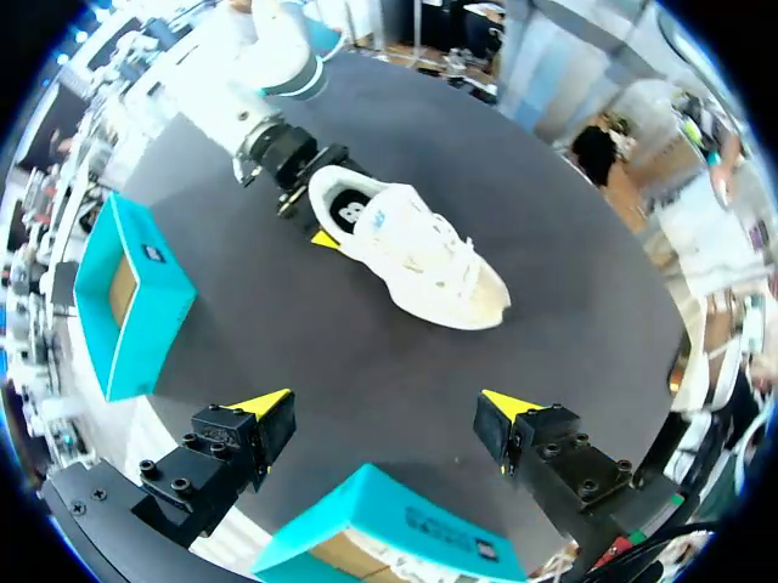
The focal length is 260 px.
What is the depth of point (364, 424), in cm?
34.0
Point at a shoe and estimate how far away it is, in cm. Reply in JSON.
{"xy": [382, 225], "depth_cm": 26.4}
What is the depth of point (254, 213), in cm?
38.6
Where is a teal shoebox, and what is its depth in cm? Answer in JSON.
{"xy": [387, 515], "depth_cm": 23.5}
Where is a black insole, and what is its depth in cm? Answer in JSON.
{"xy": [349, 203], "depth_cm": 33.3}
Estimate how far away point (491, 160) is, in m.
0.372
